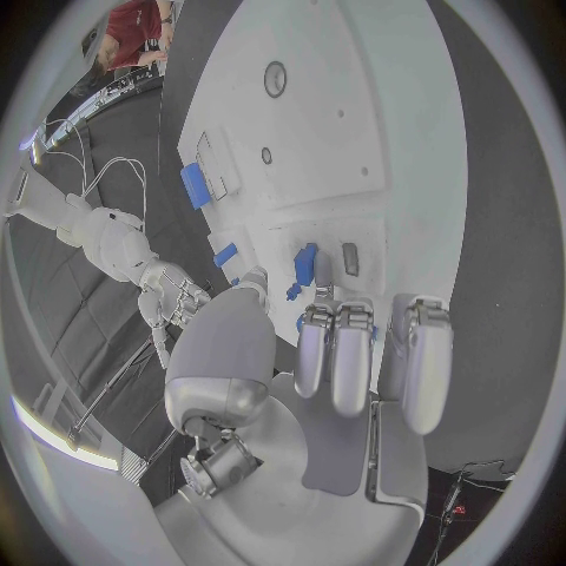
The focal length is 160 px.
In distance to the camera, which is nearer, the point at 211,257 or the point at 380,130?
the point at 380,130

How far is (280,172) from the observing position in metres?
0.123

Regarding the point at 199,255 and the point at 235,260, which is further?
the point at 199,255

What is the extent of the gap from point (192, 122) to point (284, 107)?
196mm

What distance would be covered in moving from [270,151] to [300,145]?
3.1cm

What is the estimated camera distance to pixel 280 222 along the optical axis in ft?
0.536

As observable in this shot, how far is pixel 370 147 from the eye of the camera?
0.071m

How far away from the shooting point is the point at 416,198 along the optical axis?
0.072 m

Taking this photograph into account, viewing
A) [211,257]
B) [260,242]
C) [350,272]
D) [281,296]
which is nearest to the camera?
[350,272]

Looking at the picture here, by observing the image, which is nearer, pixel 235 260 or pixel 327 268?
pixel 327 268

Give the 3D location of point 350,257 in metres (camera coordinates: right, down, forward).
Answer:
(0.050, -0.016, 0.118)

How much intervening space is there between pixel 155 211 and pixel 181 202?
21.28 inches

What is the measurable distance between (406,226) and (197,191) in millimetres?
272

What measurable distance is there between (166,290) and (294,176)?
277 millimetres

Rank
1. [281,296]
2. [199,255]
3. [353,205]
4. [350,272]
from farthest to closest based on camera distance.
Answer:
[199,255] > [281,296] > [350,272] > [353,205]

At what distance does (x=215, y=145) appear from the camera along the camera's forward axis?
0.146m

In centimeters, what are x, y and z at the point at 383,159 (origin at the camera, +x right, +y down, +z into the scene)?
(6.0, -6.1, 7.6)

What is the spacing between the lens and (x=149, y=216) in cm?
71.1

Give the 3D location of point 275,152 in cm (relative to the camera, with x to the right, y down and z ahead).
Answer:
(-0.9, -8.6, 11.5)

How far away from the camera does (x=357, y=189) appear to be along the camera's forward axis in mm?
89

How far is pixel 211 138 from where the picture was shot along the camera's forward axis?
14.2cm

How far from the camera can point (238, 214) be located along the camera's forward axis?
0.210 m

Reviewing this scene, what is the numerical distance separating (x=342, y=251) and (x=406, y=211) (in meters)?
0.054
